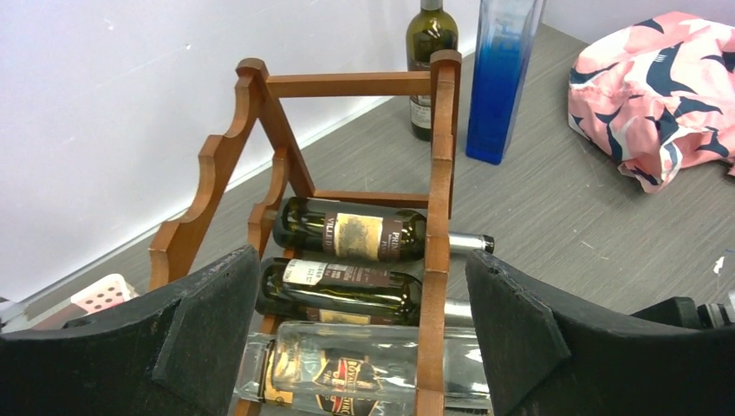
**Question:** From the camera's point of view, which way should the gripper move to reach the blue bottle at pixel (501, 69), left or right?
**Answer:** right

**Question:** Which would be the incorrect pick if the instruction was 'take the one on the right in this view', the blue bottle at pixel (501, 69) or the green wine bottle at pixel (312, 290)?
**Answer:** the green wine bottle

